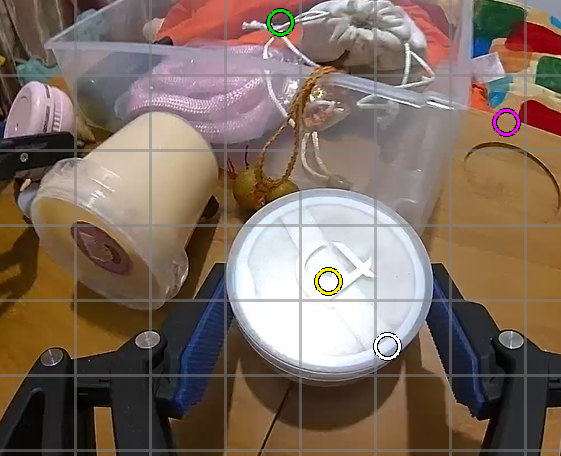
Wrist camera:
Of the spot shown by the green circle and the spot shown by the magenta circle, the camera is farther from the spot shown by the green circle.
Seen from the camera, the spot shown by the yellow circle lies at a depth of 4.0 inches.
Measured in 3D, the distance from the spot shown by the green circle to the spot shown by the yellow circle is 9.6 inches.
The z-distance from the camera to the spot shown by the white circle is 3.5 inches.
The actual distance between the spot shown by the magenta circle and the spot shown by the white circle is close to 8.2 inches.
